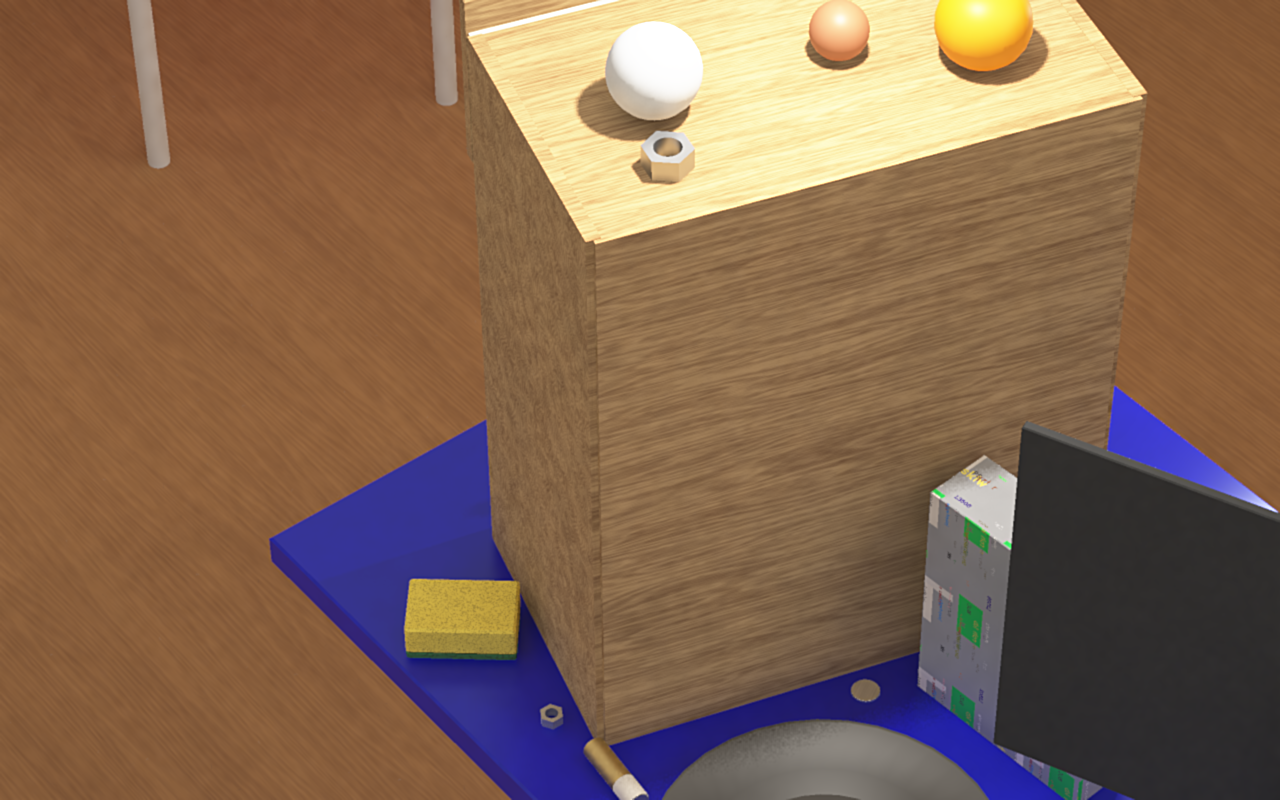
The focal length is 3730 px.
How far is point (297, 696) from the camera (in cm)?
408.0
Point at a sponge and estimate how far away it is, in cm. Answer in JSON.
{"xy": [462, 619], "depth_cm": 287.8}
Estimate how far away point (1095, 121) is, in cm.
257.5
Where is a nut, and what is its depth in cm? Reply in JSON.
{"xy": [667, 156], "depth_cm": 253.7}
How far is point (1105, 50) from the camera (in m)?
2.62
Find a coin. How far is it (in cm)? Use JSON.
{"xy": [865, 691], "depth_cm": 286.3}
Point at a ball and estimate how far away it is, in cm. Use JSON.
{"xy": [839, 30], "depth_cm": 257.9}
